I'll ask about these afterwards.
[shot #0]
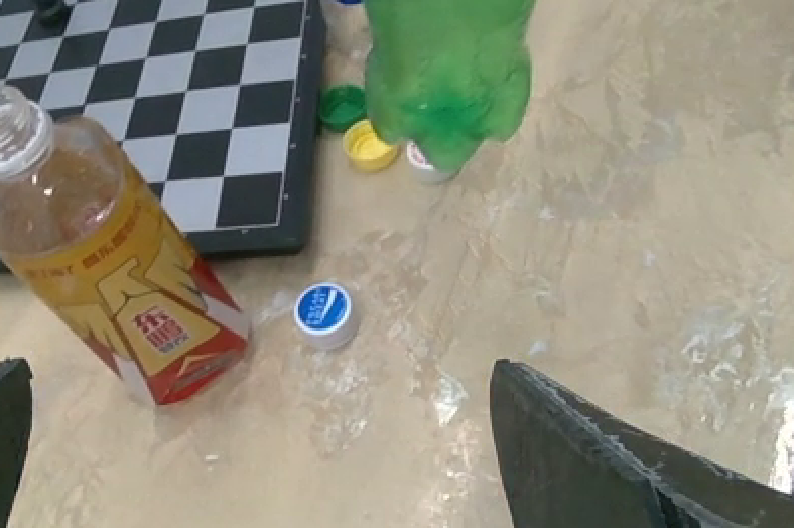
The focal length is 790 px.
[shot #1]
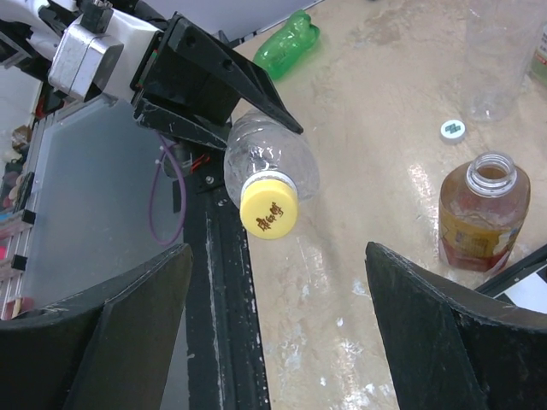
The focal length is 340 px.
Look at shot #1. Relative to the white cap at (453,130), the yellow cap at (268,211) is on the left in the image.
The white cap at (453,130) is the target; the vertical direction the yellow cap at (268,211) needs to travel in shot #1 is up.
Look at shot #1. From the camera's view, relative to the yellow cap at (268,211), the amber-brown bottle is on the right.
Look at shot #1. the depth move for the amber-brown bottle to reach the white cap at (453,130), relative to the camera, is farther
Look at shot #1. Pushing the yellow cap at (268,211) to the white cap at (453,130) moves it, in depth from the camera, farther
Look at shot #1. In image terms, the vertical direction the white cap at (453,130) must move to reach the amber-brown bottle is down.
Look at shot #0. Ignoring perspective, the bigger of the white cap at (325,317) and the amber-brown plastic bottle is the amber-brown plastic bottle.
